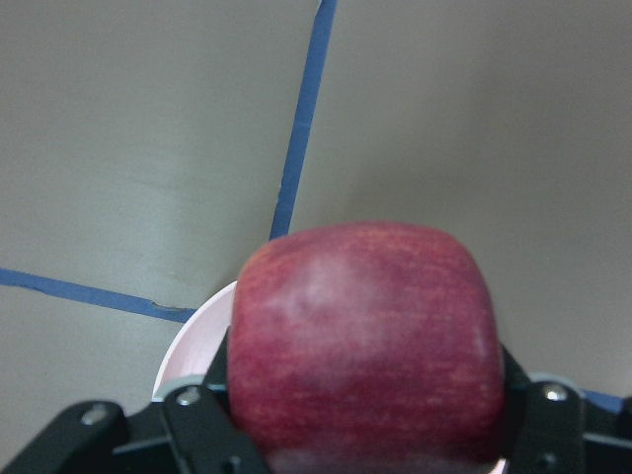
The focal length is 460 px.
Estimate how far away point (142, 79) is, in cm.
24.8
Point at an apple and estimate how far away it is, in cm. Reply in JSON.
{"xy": [365, 355], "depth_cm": 10.5}
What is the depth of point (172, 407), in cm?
10.2
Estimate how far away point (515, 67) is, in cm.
25.0
